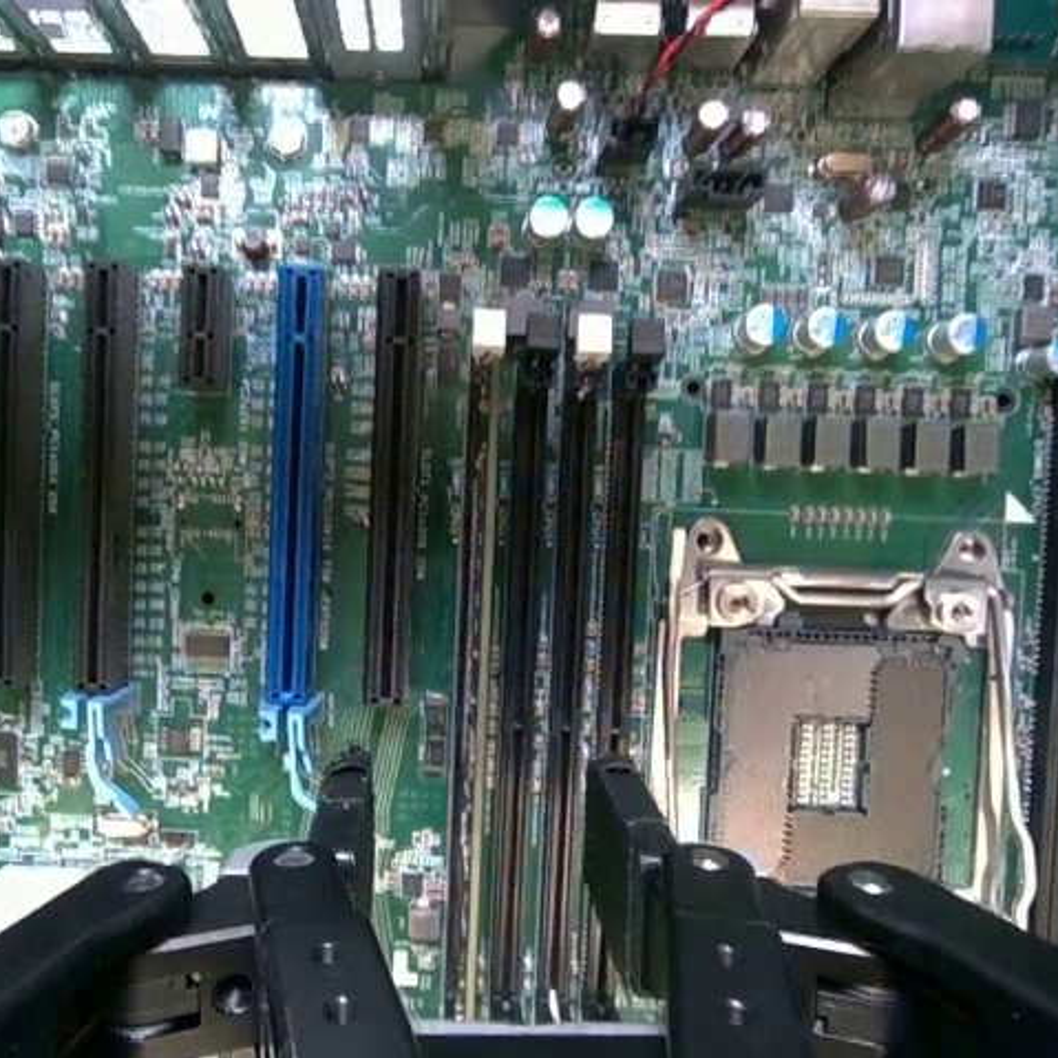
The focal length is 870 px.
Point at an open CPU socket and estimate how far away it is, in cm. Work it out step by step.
Position in the image: (842, 729)
Edge pixels: (655, 710), (1013, 728)
Size in the image = √((1013 − 655)² + (728 − 710)²) = 358 px
True size ≈ 7.5 cm
Distance = focal length × true size ÷ size in the image = 870 × 7.5 ÷ 358 = 18.2 cm
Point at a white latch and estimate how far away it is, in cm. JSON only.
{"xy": [489, 332], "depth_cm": 16.8}
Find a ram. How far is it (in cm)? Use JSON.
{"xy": [478, 619], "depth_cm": 18.6}
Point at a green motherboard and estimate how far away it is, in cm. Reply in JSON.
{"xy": [213, 553], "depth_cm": 18.9}
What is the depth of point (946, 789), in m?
0.186
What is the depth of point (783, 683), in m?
0.185
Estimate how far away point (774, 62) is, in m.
0.174
